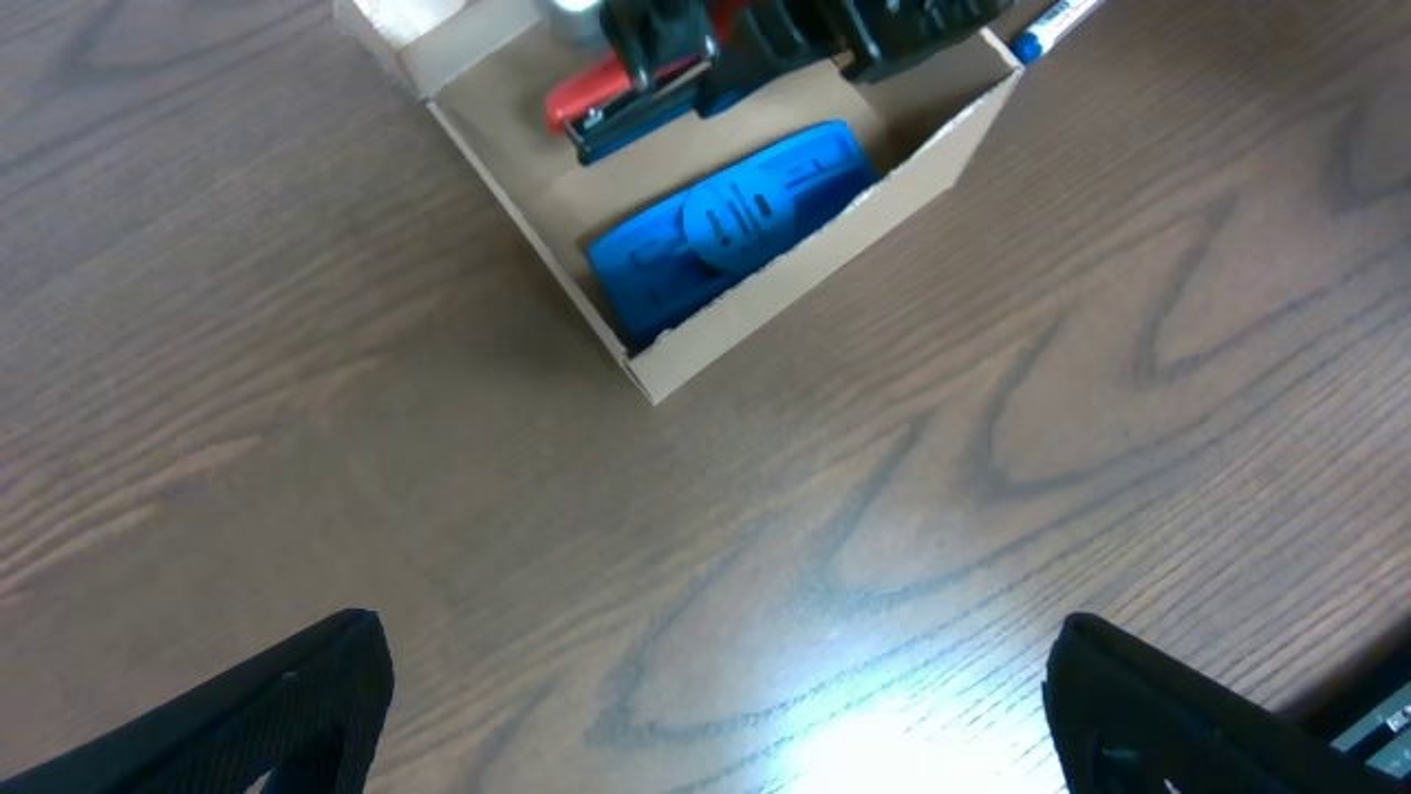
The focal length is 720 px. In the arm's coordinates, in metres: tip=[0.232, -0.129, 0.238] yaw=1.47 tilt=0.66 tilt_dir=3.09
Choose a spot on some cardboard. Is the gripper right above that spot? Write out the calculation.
Cardboard: at (472, 54)
Spot straight below the gripper: (726, 575)
Error right in the image ≈ -0.141 m
Error up in the image ≈ 0.277 m
Image right, in the arm's axes = (cos(yaw), sin(yaw)) = (cos(1.47), sin(1.47)) = (0.101, 0.995)
Image up, in the arm's axes = (-sin(yaw), cos(yaw)) = (-0.995, 0.101)
Move = error right × image right + error up × image up = -0.141 × (0.101, 0.995) + 0.277 × (-0.995, 0.101) = (-0.290, -0.112) m
New position = tip + move = (0.232, -0.129) + (-0.290, -0.112) = (-0.058, -0.241) m
Distance to move = √((-0.290)² + (-0.112)²) = 0.311 m
Lined up (within 0.02 m)? 0.311 ≥ 0.02, so no
